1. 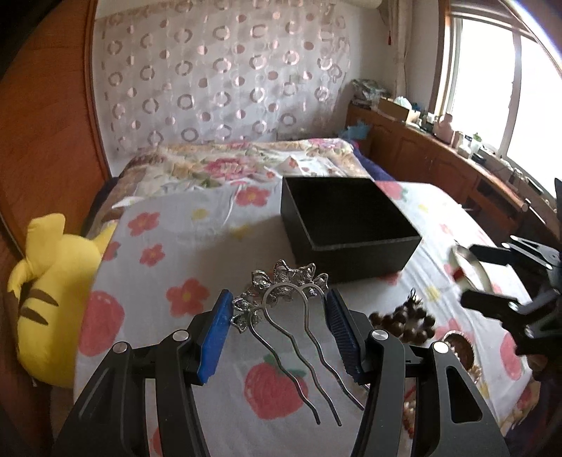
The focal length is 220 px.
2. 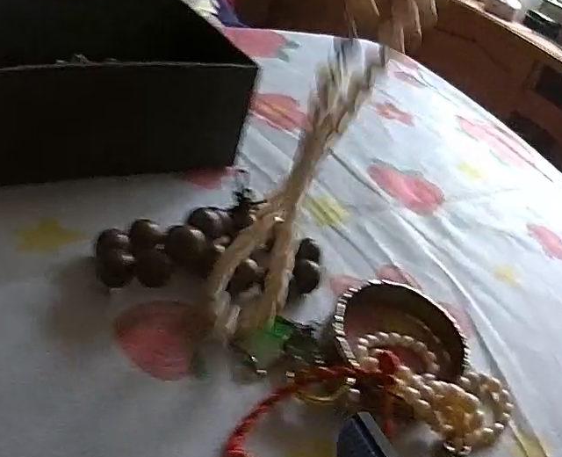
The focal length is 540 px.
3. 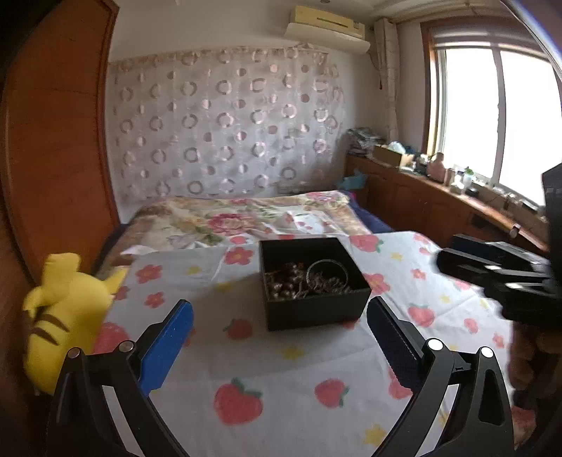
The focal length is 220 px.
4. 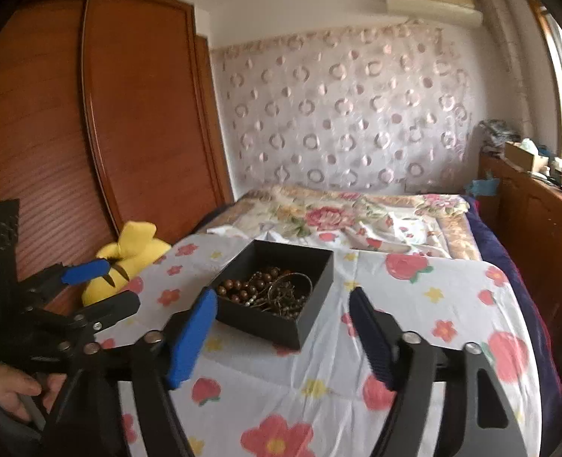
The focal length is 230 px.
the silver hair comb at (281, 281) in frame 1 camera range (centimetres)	12.9
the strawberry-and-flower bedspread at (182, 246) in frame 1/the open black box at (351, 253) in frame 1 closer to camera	open black box
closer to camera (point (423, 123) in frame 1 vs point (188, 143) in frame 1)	point (423, 123) in frame 1
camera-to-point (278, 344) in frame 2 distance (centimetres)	18.5
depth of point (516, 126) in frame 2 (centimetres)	133.9
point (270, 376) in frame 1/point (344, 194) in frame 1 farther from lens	point (344, 194) in frame 1
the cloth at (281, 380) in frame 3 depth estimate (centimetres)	19.3
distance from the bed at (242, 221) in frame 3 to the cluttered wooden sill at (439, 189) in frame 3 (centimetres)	130.1
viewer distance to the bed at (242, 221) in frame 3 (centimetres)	113.5
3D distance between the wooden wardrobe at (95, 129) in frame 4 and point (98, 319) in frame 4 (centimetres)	87.5
